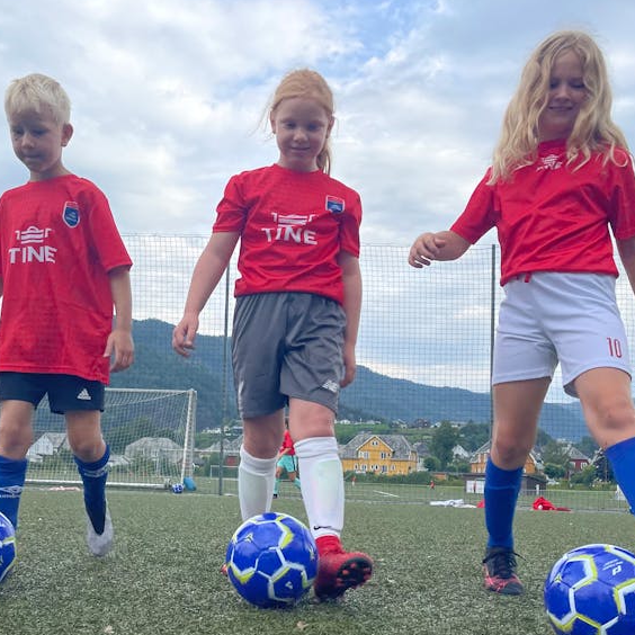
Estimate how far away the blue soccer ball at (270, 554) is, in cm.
230.1
